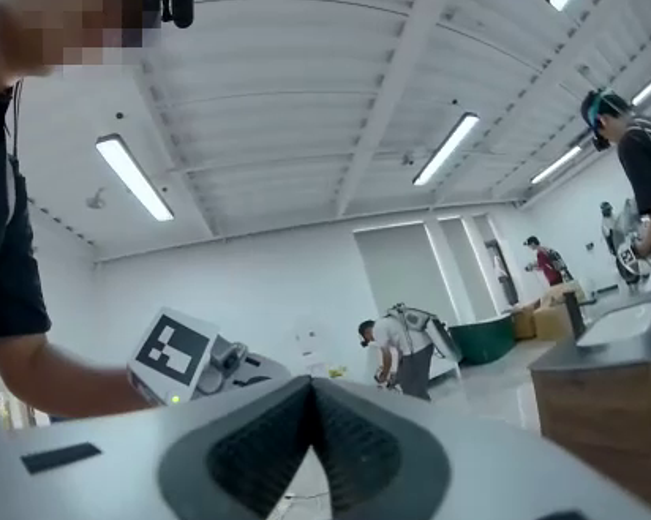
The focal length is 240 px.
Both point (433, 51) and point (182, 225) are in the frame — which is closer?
point (433, 51)

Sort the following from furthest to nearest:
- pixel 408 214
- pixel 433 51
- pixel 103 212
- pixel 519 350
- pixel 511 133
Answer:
pixel 408 214
pixel 519 350
pixel 511 133
pixel 103 212
pixel 433 51

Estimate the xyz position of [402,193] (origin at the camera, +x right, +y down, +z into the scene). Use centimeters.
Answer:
(131.0, -113.5, 388.6)

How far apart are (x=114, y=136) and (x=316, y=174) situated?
2185mm

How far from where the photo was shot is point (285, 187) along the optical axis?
9.773 ft

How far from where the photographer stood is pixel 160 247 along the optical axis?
3.018 meters

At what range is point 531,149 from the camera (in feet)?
10.475

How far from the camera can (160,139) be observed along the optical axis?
1.532m

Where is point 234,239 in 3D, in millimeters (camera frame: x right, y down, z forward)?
(-1367, -311, 3428)

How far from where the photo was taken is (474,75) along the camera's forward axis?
180.0cm

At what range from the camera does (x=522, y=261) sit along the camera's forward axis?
430.9 centimetres

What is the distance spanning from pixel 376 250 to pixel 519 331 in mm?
2800

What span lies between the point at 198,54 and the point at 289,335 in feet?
10.268

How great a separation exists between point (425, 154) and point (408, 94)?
2.784 feet

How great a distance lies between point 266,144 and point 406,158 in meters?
1.505

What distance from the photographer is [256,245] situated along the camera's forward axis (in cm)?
345.9

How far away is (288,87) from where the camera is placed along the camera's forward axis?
1684 mm

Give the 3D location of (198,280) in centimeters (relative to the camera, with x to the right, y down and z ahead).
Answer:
(-180.7, 29.2, 312.5)

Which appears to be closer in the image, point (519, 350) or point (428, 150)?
point (428, 150)

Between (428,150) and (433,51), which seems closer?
(433,51)

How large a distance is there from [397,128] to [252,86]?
1620 mm

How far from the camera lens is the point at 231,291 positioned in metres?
3.169

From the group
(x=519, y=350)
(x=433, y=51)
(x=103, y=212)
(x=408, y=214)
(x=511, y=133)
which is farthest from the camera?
(x=408, y=214)
